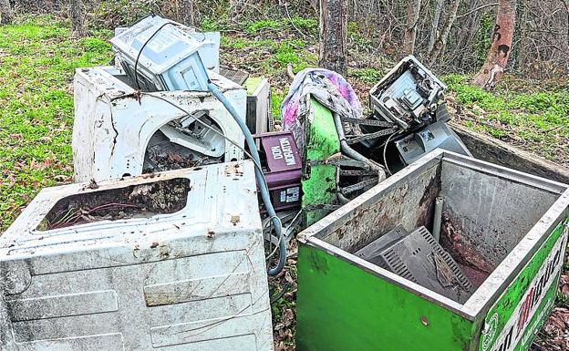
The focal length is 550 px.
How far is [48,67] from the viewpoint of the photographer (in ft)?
27.0

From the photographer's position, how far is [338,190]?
3.84m

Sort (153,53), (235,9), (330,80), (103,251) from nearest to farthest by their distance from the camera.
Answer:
(103,251) < (153,53) < (330,80) < (235,9)

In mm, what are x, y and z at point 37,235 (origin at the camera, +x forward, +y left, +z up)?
(2262, 1020, -249)

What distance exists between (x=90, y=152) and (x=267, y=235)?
1.20 metres

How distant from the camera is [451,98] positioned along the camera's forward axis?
7238 mm

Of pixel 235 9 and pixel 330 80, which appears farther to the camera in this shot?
pixel 235 9

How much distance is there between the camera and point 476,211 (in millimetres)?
3461

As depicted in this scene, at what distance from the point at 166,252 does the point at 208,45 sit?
97.5 inches

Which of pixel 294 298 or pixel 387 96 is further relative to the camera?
pixel 387 96

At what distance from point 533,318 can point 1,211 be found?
3.88 meters

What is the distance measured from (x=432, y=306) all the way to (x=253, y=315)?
2.36 ft

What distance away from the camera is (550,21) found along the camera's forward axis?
1153 cm

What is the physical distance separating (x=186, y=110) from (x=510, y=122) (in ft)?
15.2

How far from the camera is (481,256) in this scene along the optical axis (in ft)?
11.6

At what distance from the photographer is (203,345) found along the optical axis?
226 centimetres

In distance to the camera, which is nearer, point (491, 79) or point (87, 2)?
point (491, 79)

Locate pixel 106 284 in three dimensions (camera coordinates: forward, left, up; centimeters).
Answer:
(212, 69, -42)

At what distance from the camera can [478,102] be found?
23.8ft

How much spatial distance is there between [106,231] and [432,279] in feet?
5.91

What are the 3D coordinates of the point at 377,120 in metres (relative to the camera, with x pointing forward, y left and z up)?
(4.39, -0.74, 0.44)

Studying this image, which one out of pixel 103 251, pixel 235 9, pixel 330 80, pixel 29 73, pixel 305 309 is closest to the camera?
pixel 103 251

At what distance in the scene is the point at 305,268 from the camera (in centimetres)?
251
